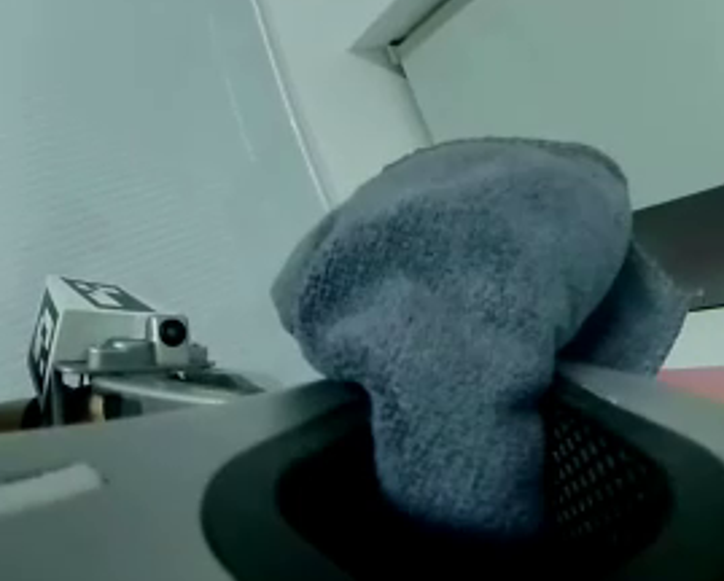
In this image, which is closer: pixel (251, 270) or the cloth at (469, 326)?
The cloth at (469, 326)
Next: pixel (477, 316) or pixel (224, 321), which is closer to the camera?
Pixel (477, 316)
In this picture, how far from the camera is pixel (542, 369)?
0.09m
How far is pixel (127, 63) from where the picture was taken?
0.93m
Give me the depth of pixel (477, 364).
0.09m
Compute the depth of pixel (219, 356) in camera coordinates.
1.05m
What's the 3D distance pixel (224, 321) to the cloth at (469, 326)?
1.03m
